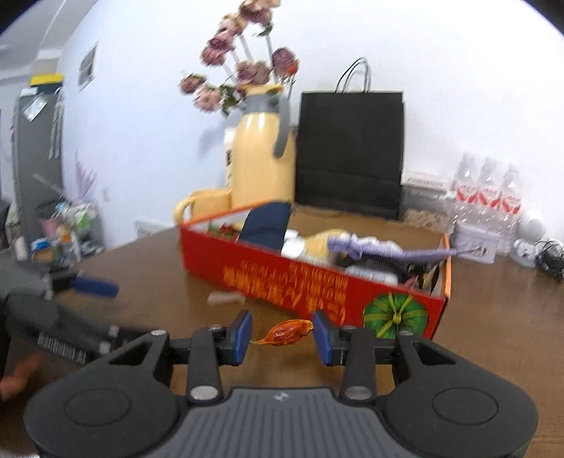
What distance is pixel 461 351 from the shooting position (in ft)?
0.69

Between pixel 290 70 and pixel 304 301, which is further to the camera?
pixel 290 70

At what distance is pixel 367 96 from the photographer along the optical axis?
0.48 meters

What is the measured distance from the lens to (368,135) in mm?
508

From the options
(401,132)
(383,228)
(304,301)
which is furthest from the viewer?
(401,132)

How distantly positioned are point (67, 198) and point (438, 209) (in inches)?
107.61

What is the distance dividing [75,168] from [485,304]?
2.50 metres

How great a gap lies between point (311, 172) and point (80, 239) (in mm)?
1673

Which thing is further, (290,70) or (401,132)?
(401,132)

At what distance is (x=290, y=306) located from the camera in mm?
270

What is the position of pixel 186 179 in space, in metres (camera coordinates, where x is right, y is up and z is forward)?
(-0.383, 0.297, 0.966)

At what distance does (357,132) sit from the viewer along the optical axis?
51.9 centimetres

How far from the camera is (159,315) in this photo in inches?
10.48

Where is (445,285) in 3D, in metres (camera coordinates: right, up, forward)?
(0.142, -0.028, 0.198)

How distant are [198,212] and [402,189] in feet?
1.46

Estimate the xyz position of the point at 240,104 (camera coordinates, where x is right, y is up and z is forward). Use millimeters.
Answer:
(-111, 397, 611)

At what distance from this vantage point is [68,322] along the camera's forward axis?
12.3cm

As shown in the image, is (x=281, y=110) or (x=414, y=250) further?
(x=281, y=110)

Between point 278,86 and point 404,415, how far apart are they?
536mm

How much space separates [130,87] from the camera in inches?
38.60

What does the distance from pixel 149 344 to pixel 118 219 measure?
1589 millimetres

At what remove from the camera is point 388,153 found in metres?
0.49

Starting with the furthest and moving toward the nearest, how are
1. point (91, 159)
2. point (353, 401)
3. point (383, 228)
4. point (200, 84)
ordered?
point (91, 159) > point (200, 84) > point (383, 228) > point (353, 401)
